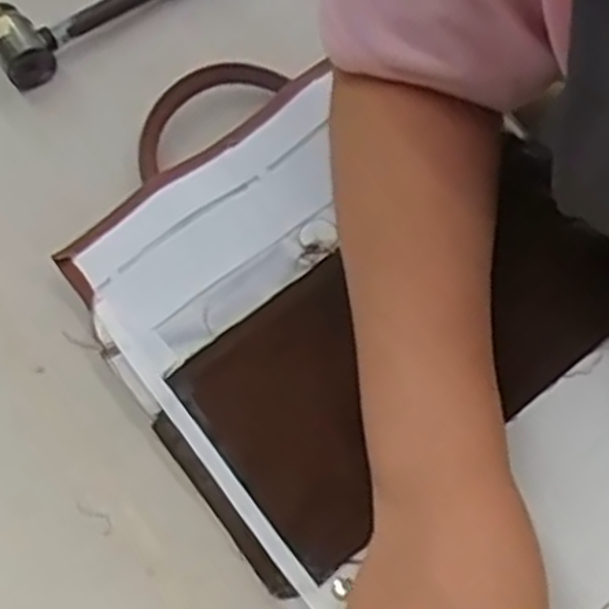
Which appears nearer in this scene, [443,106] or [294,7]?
[443,106]

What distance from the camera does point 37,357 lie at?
1.485 feet

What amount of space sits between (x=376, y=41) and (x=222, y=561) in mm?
235

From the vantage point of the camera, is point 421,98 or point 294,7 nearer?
point 421,98

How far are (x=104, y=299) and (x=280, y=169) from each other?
0.116m

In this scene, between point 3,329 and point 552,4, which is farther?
point 3,329

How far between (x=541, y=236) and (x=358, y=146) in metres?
0.107

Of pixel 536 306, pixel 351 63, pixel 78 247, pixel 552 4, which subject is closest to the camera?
pixel 552 4

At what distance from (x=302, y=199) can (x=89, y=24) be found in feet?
0.618

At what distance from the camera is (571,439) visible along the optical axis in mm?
401

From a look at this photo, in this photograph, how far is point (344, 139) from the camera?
16.23 inches

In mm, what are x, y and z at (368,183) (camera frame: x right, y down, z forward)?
(29, -55, 400)

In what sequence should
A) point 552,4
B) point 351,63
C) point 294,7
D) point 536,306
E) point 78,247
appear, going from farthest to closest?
point 294,7 > point 78,247 > point 536,306 > point 351,63 > point 552,4

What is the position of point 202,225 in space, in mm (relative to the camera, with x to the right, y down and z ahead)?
(-54, -42, 466)

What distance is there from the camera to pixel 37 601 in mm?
401

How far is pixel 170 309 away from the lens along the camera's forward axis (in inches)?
17.57

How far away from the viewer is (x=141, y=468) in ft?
1.367

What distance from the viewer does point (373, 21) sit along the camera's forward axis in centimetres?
35.9

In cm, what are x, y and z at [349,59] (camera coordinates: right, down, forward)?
(1.9, -10.7, 38.4)

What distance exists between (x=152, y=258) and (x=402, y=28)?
0.182 metres

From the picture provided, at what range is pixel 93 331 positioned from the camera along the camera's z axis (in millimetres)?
447

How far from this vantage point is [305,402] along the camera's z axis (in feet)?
1.374

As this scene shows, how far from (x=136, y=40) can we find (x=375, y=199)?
23.4 centimetres
